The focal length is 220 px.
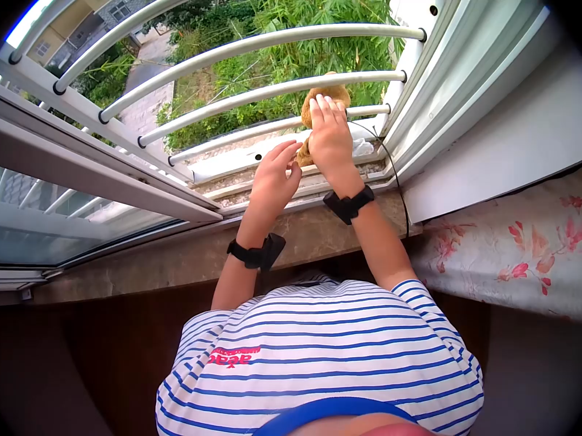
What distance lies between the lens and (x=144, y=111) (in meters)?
5.941

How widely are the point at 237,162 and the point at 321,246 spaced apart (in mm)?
272

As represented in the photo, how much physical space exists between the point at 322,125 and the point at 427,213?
273 millimetres

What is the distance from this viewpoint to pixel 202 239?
19.48 inches

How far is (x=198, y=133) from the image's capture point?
17.128 ft

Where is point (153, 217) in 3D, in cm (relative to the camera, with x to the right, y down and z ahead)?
(-32.2, -0.6, 45.4)

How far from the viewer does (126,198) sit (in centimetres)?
23.7

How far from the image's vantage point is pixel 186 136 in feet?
17.373

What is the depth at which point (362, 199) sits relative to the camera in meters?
0.352

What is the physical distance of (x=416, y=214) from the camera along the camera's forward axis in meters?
0.435

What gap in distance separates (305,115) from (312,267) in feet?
2.661

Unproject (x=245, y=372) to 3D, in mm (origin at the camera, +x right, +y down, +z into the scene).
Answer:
(-43, 147, 174)

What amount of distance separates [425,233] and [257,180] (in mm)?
476

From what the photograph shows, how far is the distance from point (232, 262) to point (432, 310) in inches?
12.72

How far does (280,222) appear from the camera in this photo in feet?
1.589

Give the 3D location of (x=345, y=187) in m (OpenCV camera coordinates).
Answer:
(0.088, -0.051, 0.354)

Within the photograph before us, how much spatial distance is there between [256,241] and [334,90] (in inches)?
13.24

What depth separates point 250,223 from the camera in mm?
348
